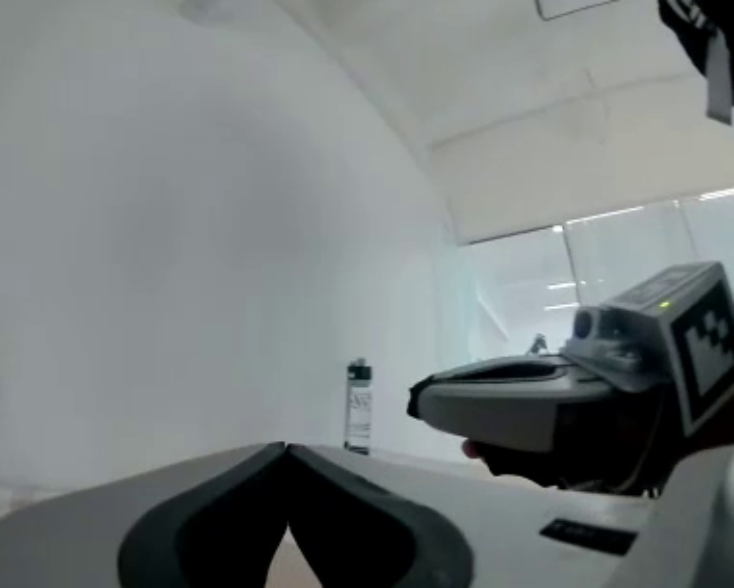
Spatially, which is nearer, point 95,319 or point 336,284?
point 95,319

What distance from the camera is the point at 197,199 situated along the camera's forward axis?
0.505 meters

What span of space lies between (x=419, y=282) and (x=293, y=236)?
2.878 feet

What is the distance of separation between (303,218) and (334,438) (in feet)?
2.065

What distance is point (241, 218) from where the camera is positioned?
23.63 inches

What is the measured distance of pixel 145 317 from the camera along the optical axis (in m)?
0.389

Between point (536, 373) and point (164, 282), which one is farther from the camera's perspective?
point (164, 282)

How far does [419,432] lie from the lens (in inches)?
50.40

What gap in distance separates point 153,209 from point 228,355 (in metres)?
0.321

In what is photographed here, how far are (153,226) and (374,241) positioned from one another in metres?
0.834

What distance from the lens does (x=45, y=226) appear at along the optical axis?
25.6 cm

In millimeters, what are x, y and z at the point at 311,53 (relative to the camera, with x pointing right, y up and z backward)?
(-186, 1044, -1029)

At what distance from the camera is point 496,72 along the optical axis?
6.371 ft

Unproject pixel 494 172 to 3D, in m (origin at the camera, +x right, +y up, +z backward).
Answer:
(1.155, 1.053, -2.479)

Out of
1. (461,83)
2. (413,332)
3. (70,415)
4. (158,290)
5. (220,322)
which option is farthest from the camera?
(461,83)

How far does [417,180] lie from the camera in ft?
6.005

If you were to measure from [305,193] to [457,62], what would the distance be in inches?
77.37

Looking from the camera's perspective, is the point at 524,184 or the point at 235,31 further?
the point at 524,184

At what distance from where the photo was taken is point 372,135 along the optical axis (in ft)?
4.484

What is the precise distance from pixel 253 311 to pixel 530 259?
2647mm

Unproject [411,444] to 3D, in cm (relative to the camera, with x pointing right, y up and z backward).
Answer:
(21.0, -63.9, -119.3)

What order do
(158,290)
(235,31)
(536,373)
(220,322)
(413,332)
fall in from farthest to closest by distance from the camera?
(413,332) > (235,31) > (220,322) > (158,290) > (536,373)

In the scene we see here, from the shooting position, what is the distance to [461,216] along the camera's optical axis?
257.9 cm
